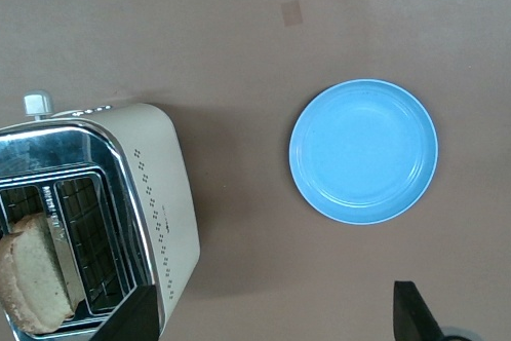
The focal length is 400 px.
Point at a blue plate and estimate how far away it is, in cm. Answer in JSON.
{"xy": [363, 147], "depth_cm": 54.3}
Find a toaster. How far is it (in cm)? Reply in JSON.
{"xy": [101, 167], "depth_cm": 36.1}
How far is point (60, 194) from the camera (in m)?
0.37
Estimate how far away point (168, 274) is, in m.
0.42
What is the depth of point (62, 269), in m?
0.38
